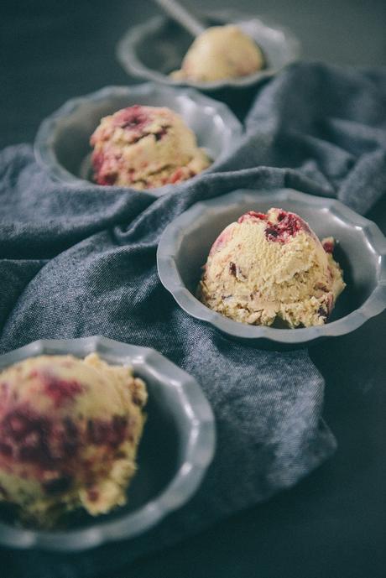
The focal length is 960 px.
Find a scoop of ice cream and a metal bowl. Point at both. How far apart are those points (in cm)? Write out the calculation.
Scoop of ice cream: at (271, 271), depth ≈ 42.2 cm
Metal bowl: at (106, 101), depth ≈ 53.5 cm
Difference in the image plane ≈ 12.8 cm
Depth difference = 53.5 - 42.2 = 11.3 cm
Total distance = √(difference in the image plane² + depth difference²) = √(12.8² + 11.3²) = 17.1 cm
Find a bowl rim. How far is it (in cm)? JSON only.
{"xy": [127, 90], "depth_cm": 54.0}
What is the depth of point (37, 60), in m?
0.654
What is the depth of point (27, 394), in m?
0.363
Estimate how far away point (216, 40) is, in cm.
56.8
